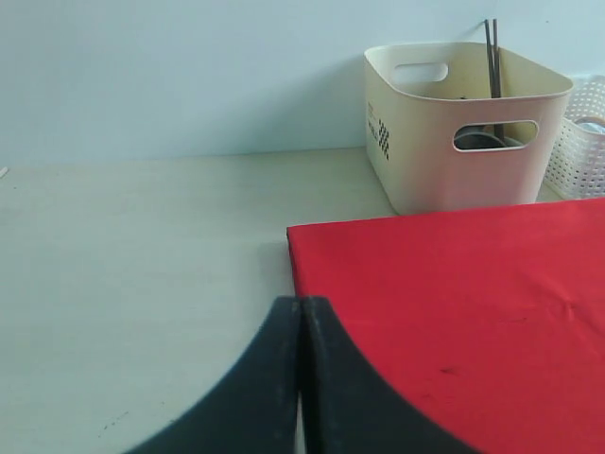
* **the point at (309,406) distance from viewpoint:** 92 mm.
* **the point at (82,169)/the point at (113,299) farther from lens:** The point at (82,169).
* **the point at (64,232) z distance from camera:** 517 mm.
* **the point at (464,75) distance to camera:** 641 mm.
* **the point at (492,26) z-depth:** 619 mm.
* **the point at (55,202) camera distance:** 575 mm.
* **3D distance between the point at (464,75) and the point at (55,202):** 557 mm.
